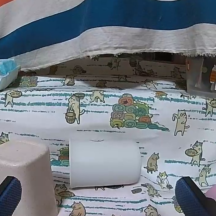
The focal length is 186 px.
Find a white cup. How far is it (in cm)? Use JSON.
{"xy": [105, 163], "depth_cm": 27.0}
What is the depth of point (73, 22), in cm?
32.0
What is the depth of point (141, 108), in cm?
32.3
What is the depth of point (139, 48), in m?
0.303
